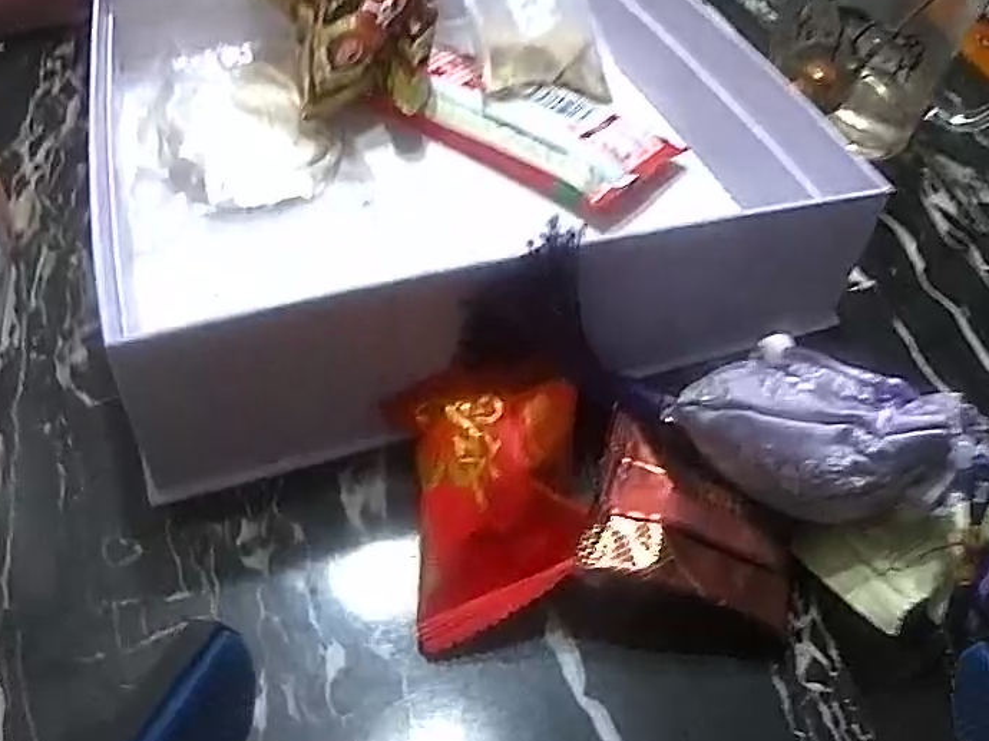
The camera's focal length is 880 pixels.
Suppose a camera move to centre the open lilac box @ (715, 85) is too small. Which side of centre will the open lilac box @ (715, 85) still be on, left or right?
Right.
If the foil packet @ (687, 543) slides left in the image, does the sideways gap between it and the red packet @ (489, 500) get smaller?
Yes.
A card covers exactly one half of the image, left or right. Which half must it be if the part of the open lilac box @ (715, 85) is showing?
Left.
